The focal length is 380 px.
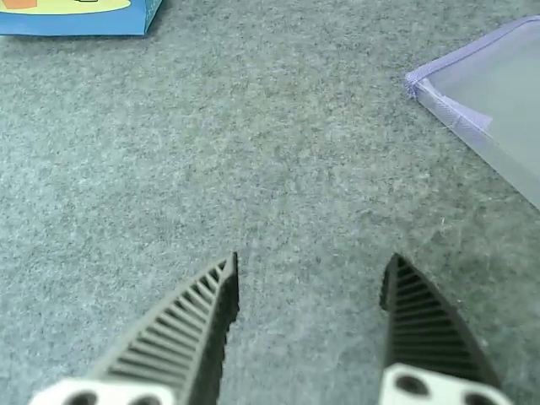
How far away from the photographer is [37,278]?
0.921 ft

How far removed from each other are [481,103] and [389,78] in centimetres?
6.6

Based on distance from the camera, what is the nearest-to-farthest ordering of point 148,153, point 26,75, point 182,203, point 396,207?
point 396,207, point 182,203, point 148,153, point 26,75

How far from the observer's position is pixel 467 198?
238 mm

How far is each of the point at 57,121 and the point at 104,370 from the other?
0.326m

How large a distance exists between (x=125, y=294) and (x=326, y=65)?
230mm

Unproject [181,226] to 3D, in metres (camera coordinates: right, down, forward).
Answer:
(-0.062, 0.017, 0.273)

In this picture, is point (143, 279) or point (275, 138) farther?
point (275, 138)

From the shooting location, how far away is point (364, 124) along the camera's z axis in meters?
0.276

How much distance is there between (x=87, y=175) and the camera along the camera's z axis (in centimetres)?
31.1

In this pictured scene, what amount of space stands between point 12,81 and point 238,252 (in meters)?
0.312

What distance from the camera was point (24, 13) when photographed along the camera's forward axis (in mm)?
375

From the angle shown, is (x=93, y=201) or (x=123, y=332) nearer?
(x=123, y=332)

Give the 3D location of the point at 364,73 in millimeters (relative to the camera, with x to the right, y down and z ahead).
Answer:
(75, -100, 295)

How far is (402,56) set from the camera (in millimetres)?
294

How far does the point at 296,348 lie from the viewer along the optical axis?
8.79 inches

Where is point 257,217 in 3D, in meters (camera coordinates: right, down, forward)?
(-0.007, 0.010, 0.263)

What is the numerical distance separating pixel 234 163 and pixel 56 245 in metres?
0.149

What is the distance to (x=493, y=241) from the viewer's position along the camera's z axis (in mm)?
225

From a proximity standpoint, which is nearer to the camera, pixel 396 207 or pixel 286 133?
pixel 396 207

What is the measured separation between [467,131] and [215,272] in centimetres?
21.8

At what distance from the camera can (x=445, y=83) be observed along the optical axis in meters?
0.276

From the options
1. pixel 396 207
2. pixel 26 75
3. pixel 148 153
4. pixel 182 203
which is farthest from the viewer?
pixel 26 75
